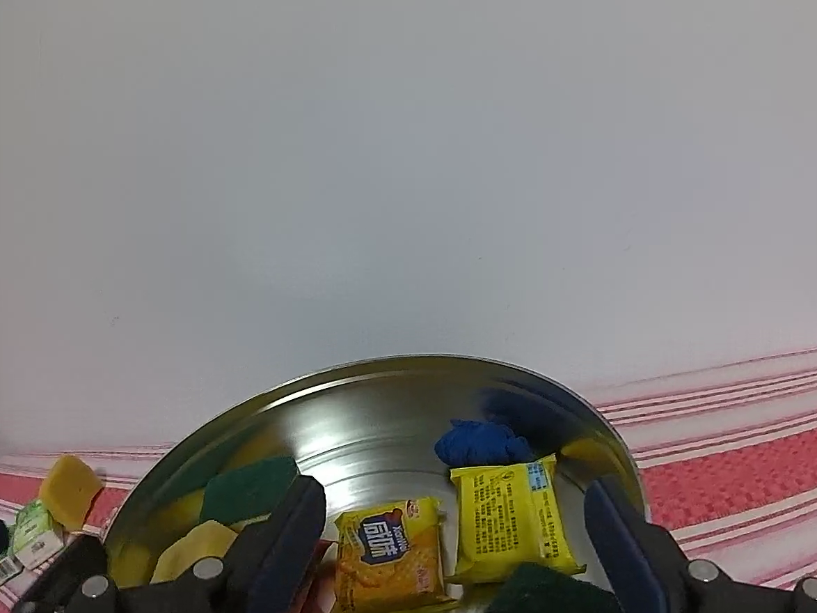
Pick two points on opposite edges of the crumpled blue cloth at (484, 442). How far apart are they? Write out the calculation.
Real span ≈ 5.9 cm
Opposite edges: (434, 444), (528, 442)
Span in the image = sqrt((528 - 434)^2 + (444 - 442)^2) = 94 px
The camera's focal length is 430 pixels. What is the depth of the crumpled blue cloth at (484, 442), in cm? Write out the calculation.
Distance from the camera = focal length * real span / span in the image = 430 * 5.9 / 94 = 27.0 cm
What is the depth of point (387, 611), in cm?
17.3
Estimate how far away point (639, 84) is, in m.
0.226
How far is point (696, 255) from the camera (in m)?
0.283
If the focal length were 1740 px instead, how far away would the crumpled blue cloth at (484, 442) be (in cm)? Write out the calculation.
Distance from the camera = focal length * real span / span in the image = 1740 * 5.9 / 94 = 109.2 cm
